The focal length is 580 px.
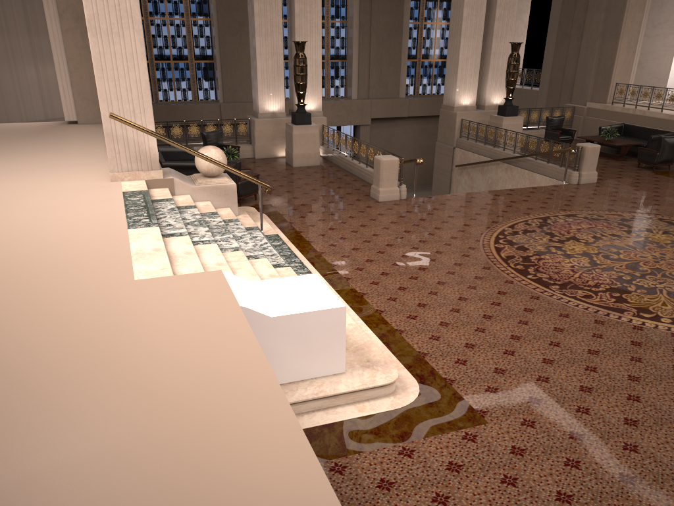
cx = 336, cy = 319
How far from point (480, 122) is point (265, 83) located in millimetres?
6418

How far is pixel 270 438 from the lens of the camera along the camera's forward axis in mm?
3115

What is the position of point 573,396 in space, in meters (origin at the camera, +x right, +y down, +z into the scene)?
(2.14, 0.69, 5.25)

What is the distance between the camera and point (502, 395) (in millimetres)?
5251

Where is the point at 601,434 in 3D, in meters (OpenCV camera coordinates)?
(2.16, 0.94, 4.75)

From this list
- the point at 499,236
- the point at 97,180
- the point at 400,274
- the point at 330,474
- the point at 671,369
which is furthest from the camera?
the point at 499,236

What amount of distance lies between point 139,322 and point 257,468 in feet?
6.41

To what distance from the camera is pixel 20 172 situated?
354 inches

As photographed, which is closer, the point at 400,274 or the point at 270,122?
the point at 400,274

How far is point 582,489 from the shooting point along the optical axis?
4165 millimetres

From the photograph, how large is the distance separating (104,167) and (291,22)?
7.76 metres

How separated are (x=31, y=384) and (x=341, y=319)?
2457 millimetres

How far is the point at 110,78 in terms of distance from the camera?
7.92 metres

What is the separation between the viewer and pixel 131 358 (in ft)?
12.7

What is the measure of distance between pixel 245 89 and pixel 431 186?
29.6ft

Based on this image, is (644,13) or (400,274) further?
(644,13)

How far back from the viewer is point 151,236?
20.4 ft

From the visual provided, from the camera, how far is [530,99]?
2102 cm

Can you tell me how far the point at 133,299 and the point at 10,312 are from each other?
902mm

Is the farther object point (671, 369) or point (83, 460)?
point (671, 369)

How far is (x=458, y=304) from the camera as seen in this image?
23.1ft

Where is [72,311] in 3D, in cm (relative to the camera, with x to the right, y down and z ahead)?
(-205, -6, 451)

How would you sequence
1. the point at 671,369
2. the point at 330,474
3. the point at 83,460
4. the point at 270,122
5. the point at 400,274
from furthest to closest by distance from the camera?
1. the point at 270,122
2. the point at 400,274
3. the point at 671,369
4. the point at 330,474
5. the point at 83,460
